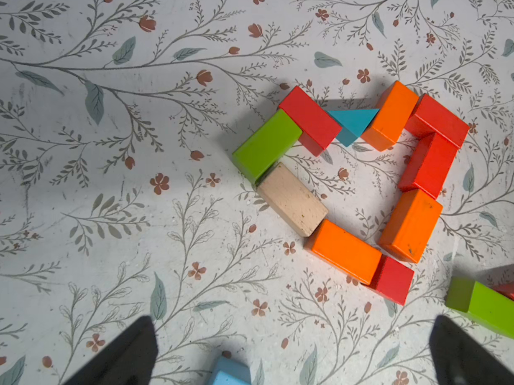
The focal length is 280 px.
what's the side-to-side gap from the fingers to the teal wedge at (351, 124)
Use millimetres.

57 millimetres right or so.

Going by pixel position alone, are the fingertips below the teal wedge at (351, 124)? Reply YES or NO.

YES.

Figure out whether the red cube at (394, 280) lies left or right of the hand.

Pretty sure it's right.

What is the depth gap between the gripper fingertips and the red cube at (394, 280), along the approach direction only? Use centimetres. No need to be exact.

The red cube at (394, 280): 12 centimetres.

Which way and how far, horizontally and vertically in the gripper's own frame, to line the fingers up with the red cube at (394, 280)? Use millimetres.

Move the gripper 89 millimetres right and 103 millimetres down.

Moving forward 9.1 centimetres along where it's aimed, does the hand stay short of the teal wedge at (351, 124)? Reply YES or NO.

YES

